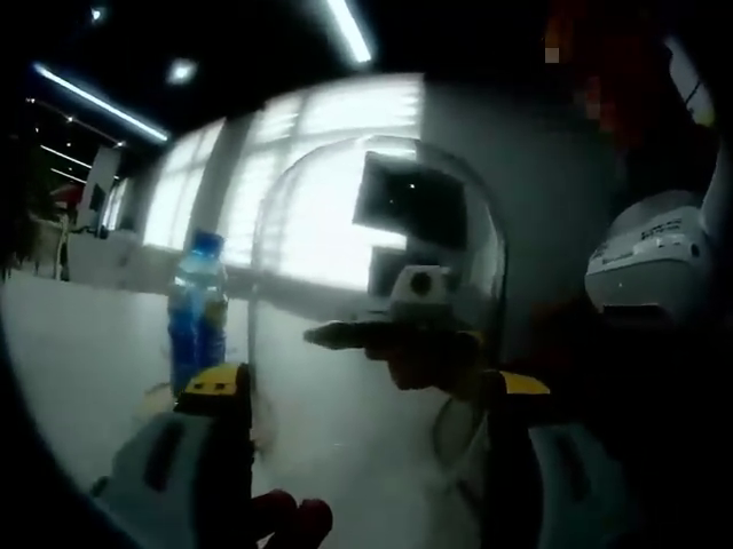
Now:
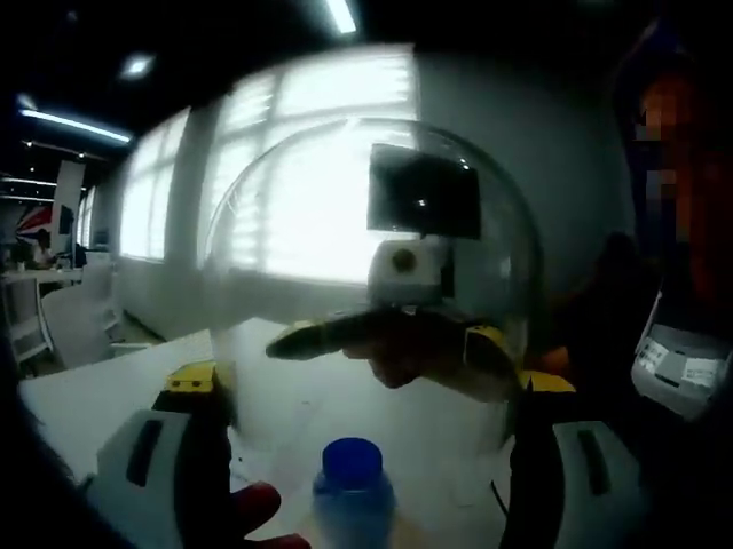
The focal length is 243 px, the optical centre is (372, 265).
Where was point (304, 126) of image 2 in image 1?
[321, 144]
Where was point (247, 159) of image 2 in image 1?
[271, 169]
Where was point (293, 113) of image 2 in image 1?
[315, 132]
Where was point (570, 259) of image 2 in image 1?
[565, 274]
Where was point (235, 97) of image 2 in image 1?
[265, 114]
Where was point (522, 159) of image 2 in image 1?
[518, 176]
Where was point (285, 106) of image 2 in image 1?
[308, 125]
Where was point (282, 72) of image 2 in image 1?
[307, 95]
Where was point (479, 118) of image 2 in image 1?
[478, 139]
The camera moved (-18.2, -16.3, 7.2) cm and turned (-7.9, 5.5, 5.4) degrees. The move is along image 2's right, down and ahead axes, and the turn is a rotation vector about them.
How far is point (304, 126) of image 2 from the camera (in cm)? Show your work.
In image 1: (321, 144)
Lens distortion: too large to triangulate
Estimated depth ≈ 151.6 cm
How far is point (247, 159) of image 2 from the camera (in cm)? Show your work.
In image 1: (271, 169)
Lens distortion: too large to triangulate
Estimated depth ≈ 159.9 cm
